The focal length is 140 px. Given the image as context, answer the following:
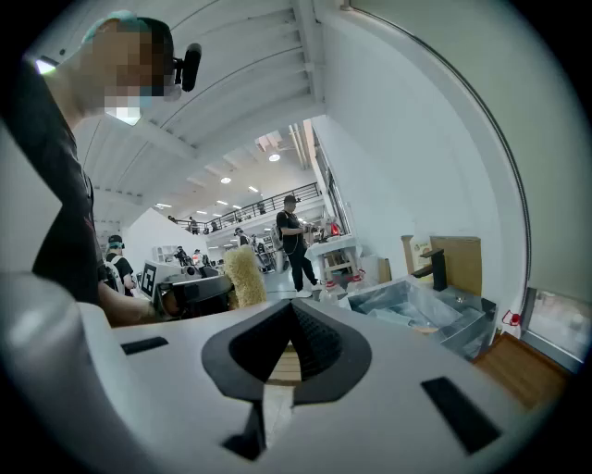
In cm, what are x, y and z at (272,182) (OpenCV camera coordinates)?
(-100.2, -233.4, 617.3)

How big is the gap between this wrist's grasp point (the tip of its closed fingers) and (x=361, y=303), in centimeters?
75.0

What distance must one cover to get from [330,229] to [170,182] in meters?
4.662

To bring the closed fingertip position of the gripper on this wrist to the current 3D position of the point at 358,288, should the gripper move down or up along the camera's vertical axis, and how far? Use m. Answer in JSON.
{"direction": "down", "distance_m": 0.442}

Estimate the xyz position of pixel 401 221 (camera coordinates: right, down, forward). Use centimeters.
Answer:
(73.8, -8.1, 81.6)

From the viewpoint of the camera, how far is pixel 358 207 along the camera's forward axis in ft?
5.689

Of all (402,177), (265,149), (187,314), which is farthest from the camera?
(265,149)

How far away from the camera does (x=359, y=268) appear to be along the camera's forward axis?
153.6 centimetres

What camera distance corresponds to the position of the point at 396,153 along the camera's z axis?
644 mm

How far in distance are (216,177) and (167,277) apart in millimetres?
6442

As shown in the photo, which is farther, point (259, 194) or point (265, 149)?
point (259, 194)

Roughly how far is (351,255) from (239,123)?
2.271 m

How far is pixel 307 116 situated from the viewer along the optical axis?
4.984ft

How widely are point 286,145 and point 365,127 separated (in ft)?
16.672

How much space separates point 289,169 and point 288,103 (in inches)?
183.18

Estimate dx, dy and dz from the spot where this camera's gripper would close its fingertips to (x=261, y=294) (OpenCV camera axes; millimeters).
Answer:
(-34, 23, 56)

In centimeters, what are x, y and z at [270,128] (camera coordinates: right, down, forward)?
(-31.8, -142.2, 161.2)

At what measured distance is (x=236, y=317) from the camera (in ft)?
0.233

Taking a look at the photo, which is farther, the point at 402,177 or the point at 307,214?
the point at 307,214

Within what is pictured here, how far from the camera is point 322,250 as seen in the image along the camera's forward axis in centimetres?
161.3

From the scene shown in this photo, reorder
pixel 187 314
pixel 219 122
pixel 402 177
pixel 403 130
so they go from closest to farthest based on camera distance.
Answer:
pixel 187 314 < pixel 403 130 < pixel 402 177 < pixel 219 122

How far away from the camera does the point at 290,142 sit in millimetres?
4945

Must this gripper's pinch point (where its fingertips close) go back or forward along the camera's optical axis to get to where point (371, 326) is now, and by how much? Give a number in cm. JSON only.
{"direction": "back", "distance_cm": 4.7}

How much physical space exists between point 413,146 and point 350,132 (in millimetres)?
886

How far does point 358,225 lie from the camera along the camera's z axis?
1969 millimetres

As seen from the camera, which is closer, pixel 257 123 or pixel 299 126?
pixel 257 123

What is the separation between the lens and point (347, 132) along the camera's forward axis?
122.4 cm
